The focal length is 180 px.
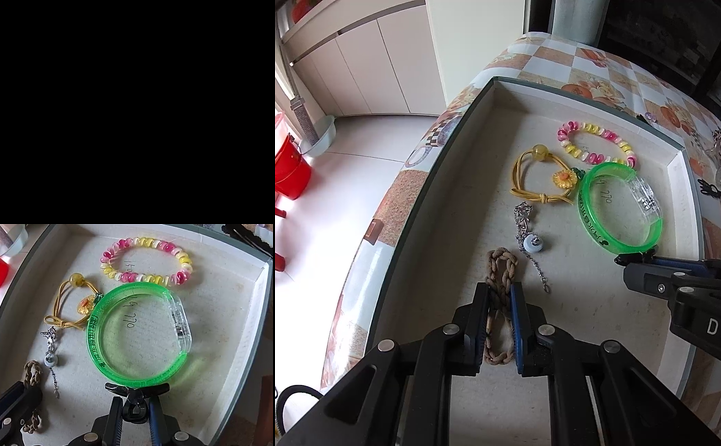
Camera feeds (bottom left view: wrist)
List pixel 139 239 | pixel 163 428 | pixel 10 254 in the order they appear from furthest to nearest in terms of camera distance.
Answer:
pixel 10 254 → pixel 139 239 → pixel 163 428

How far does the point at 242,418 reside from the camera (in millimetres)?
110

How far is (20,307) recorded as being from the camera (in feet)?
0.535

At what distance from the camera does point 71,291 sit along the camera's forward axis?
6.29 inches

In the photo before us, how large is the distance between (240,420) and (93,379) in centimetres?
12.0

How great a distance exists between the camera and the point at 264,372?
0.114 metres

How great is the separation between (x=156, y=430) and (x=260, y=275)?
0.136 meters

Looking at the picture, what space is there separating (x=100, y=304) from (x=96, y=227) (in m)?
0.094

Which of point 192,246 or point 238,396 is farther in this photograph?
point 192,246

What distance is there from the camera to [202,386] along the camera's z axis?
12.1 cm

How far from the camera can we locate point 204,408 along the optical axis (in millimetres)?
117

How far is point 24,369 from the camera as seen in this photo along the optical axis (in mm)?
155

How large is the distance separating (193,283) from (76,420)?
14.8 centimetres

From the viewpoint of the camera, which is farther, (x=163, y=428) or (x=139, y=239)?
(x=139, y=239)

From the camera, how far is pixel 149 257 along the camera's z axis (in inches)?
5.91

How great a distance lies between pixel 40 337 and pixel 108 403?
0.300 feet

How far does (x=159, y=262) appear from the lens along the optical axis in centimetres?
14.7

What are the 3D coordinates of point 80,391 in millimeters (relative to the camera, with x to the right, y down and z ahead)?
(-46, 45, 137)

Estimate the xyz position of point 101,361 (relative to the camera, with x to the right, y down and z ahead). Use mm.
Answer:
(-25, 19, 129)

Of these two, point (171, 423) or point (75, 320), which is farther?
point (75, 320)

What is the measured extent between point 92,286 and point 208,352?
10.9 cm

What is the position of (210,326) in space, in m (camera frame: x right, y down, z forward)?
(0.055, -0.007, 0.128)

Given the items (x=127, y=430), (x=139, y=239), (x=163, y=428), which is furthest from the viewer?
(x=139, y=239)
